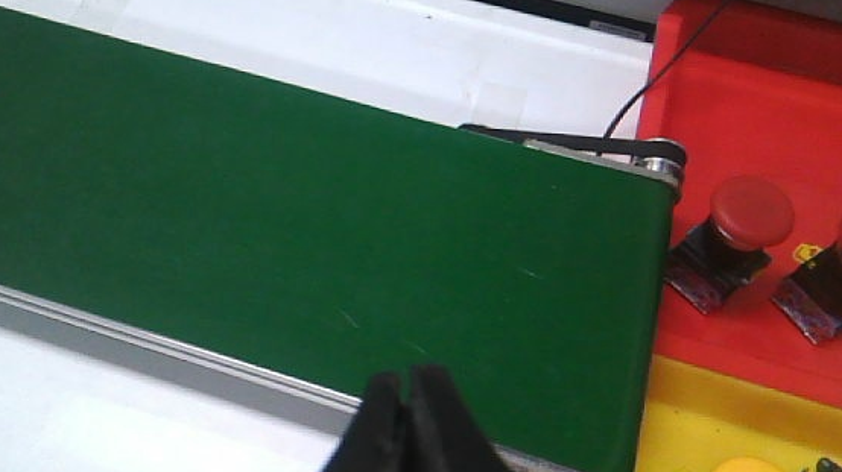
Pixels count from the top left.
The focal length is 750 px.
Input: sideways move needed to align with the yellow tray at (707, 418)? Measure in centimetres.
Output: About 14.6 cm to the right, I think.
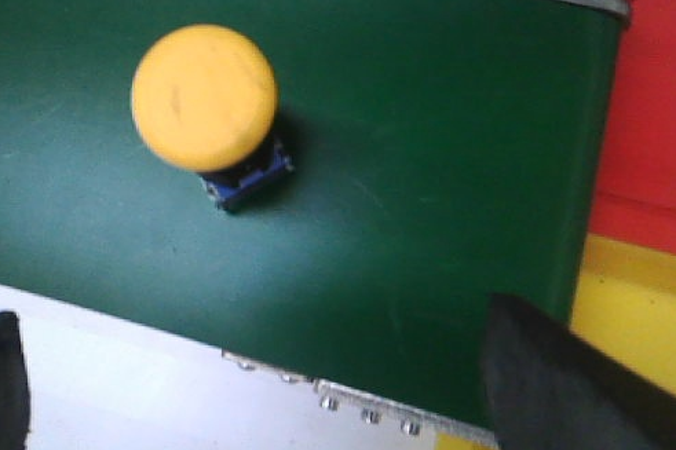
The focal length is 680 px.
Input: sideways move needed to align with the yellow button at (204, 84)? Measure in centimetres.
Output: About 1.4 cm to the left, I think.
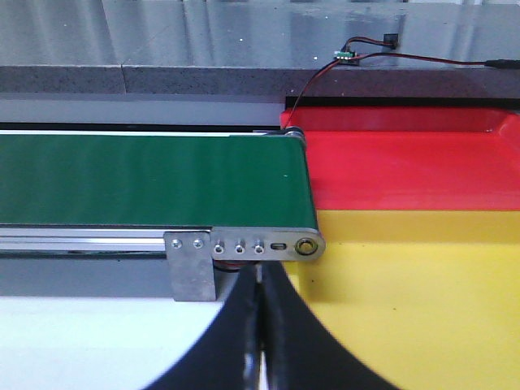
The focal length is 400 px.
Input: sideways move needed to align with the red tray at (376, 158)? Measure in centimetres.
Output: About 14.7 cm to the right, I think.
